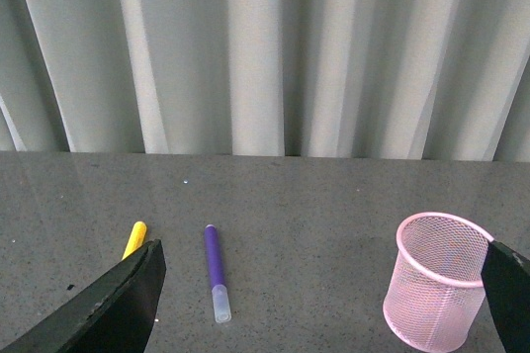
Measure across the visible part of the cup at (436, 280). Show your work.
Actual size ~ 12.7 cm
Endpoints: (424, 351), (449, 214)
Size in the image = sqrt((449 - 424)**2 + (351 - 214)**2) = 139 px
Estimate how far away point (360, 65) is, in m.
0.594
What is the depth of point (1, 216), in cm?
50.4
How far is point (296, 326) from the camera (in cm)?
37.7
